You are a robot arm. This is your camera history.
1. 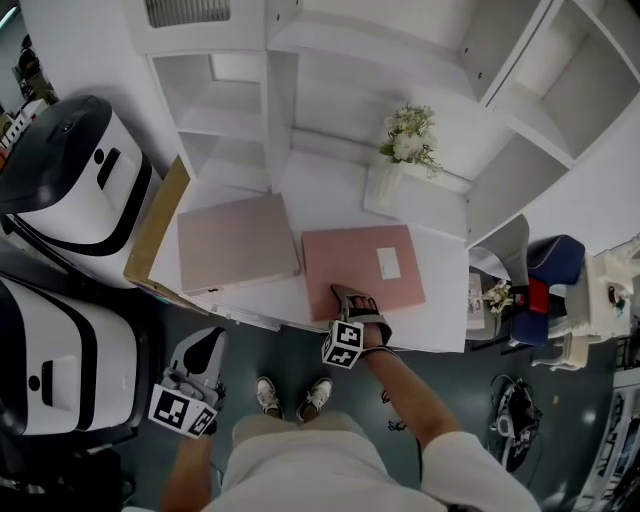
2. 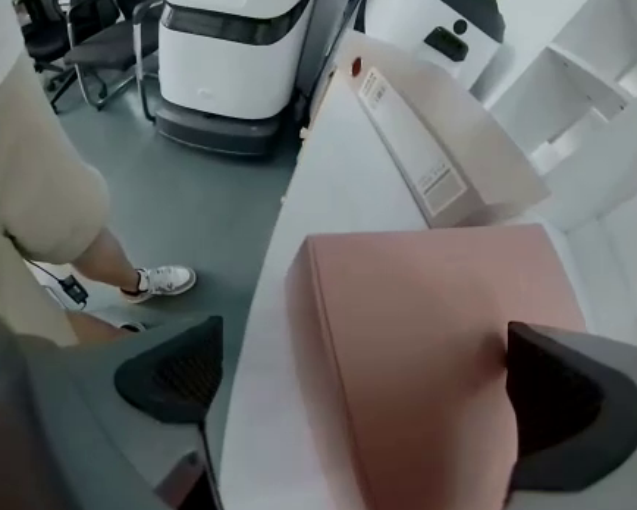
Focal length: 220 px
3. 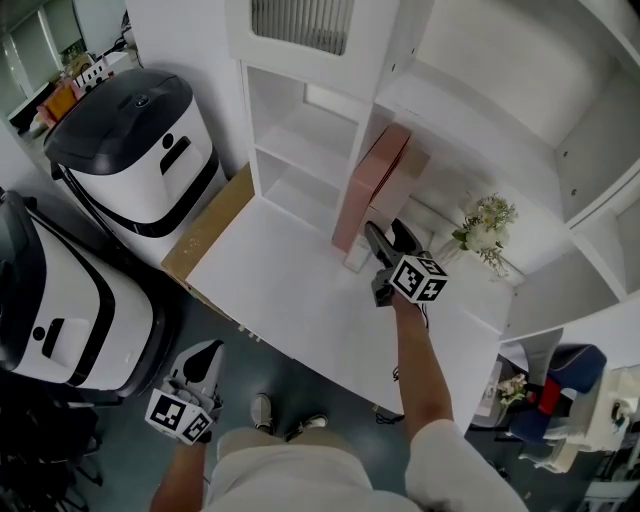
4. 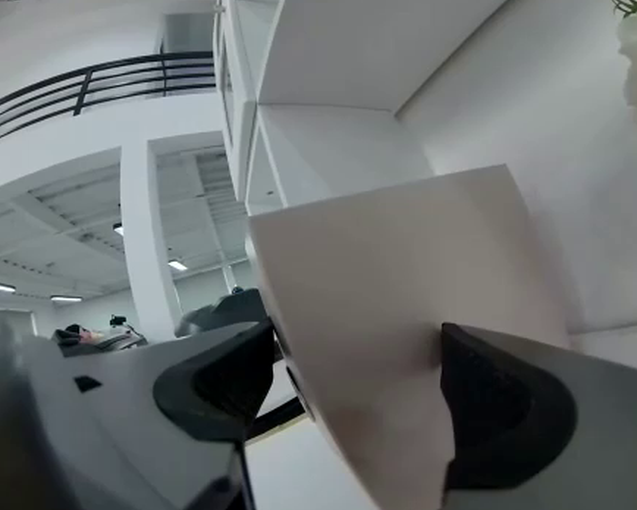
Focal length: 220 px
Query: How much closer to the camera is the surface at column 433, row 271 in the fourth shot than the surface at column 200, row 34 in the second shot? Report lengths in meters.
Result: 0.427 m.
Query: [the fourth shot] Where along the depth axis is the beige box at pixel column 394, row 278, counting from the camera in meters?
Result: Approx. 0.085 m.
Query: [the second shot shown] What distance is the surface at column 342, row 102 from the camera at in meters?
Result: Approx. 0.226 m.
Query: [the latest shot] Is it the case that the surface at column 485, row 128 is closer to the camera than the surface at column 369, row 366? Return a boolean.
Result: False
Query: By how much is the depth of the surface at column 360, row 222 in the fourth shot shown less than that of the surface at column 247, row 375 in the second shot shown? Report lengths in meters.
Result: 0.025 m.
